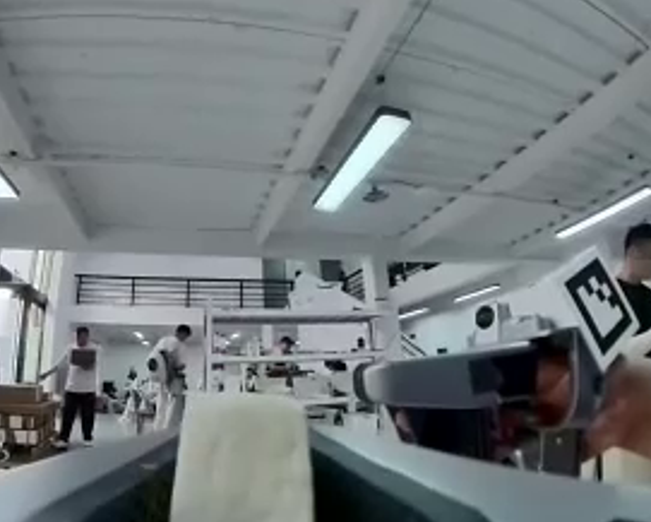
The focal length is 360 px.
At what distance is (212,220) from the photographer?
3.779 metres

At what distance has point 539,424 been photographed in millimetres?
214

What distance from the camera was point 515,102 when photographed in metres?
2.458

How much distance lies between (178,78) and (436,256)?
3.778 m

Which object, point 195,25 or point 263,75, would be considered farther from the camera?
point 263,75

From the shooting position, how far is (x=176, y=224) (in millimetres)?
3766

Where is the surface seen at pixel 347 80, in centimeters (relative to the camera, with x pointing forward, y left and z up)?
(187.9, -14.6, 97.4)

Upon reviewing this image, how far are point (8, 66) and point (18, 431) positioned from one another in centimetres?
374.3

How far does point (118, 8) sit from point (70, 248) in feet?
9.665

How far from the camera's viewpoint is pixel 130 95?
188.0 cm

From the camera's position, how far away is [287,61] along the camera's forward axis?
1.888 meters

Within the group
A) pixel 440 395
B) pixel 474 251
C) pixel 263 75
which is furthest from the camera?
pixel 474 251

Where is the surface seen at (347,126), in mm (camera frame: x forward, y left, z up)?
(2541, -176, 958)

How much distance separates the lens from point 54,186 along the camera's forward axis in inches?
91.63

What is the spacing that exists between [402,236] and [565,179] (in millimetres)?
1988

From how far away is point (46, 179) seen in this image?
2.212m

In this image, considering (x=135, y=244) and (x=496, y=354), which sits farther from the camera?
(x=135, y=244)

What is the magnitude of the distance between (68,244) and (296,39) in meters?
3.246

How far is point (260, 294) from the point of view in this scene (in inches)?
207.24

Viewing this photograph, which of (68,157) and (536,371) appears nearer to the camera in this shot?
(536,371)

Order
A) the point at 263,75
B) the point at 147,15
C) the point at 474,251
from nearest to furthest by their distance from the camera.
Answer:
the point at 147,15 < the point at 263,75 < the point at 474,251

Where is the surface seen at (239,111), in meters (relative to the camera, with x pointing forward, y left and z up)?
(2.230, 0.540, 0.989)

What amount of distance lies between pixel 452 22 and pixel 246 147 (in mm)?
1629
